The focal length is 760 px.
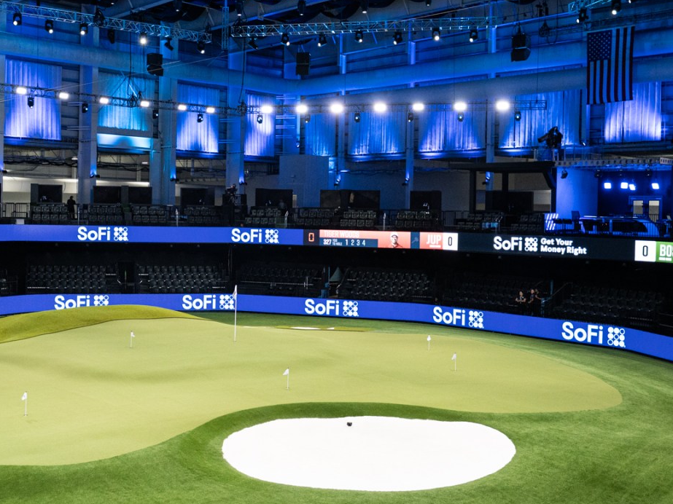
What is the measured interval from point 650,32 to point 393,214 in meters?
16.4

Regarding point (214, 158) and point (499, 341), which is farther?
point (214, 158)

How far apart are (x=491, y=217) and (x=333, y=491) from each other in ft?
99.4

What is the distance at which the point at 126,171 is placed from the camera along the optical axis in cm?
5557

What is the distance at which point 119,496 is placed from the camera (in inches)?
608

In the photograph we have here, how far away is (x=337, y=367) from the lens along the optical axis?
28.4m

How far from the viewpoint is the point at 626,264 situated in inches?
1574

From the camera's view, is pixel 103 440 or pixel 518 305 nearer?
pixel 103 440

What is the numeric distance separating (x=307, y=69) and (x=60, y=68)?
1613 centimetres

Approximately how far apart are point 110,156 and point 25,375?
3163cm

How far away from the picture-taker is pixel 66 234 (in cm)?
4096

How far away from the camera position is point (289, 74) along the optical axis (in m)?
58.7

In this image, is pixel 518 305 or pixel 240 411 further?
pixel 518 305

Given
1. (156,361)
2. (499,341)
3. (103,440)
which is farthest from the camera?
(499,341)

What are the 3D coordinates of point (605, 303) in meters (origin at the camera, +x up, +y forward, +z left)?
(-2.41, 39.67, -12.84)

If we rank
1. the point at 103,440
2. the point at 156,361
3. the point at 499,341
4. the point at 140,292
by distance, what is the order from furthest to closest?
the point at 140,292 > the point at 499,341 > the point at 156,361 > the point at 103,440

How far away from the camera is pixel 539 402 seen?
24786 millimetres

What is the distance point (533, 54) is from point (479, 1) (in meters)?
5.15

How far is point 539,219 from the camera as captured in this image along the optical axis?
4309cm

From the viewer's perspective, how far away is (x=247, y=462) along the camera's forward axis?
18066 mm

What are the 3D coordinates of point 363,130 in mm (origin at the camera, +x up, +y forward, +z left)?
(8933, 55679, -1610)

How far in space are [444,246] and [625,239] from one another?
9010 mm

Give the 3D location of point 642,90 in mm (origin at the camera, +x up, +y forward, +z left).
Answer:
(9254, 45467, -16888)
